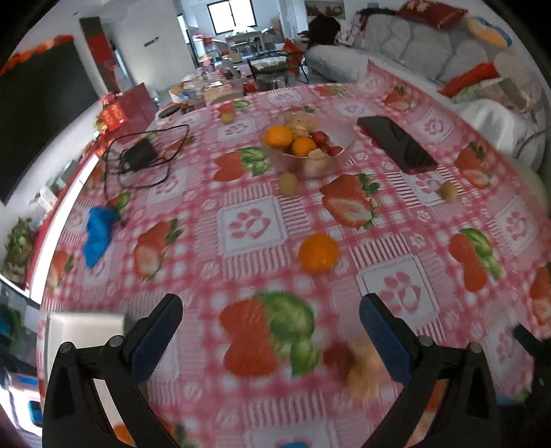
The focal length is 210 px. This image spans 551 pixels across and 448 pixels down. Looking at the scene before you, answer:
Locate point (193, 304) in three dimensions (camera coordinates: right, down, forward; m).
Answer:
(-0.077, 0.069, 0.194)

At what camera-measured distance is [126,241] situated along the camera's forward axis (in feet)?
0.85

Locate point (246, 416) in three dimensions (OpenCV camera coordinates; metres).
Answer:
(-0.020, 0.151, 0.128)

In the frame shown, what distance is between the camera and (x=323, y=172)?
23.9 cm

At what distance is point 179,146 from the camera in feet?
1.26

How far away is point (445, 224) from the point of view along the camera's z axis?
0.19 metres

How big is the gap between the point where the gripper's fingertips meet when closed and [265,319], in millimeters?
61

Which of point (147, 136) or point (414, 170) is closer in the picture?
point (414, 170)

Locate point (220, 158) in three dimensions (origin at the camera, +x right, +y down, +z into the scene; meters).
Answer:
(-0.081, -0.125, 0.322)

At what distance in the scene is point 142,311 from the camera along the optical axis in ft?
0.64

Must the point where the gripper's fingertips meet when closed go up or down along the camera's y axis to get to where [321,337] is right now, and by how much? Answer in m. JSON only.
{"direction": "down", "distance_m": 0.051}

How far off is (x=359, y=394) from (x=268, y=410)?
7.5 centimetres

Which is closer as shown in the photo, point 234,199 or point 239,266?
point 239,266

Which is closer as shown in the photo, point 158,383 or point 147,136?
point 158,383

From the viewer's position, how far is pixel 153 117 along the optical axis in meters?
2.21

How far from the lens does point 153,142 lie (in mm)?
435

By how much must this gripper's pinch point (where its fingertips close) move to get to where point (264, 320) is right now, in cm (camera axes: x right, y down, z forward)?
(-0.5, 4.0, 4.5)

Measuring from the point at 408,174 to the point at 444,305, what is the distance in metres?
0.18

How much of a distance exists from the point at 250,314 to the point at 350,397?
117 mm

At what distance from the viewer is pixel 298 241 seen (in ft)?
0.70

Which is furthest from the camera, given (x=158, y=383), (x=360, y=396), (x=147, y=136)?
(x=147, y=136)

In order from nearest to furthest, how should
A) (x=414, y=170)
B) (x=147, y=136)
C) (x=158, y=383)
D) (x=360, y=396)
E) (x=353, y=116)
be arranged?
(x=360, y=396)
(x=158, y=383)
(x=414, y=170)
(x=353, y=116)
(x=147, y=136)

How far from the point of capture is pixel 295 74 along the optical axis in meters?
1.92

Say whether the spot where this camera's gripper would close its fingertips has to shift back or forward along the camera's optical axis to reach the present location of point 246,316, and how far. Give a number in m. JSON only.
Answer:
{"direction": "forward", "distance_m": 0.049}

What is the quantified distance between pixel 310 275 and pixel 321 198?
0.318ft

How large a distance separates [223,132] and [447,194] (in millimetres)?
399

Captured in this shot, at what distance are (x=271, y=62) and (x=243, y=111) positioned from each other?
53.9 centimetres
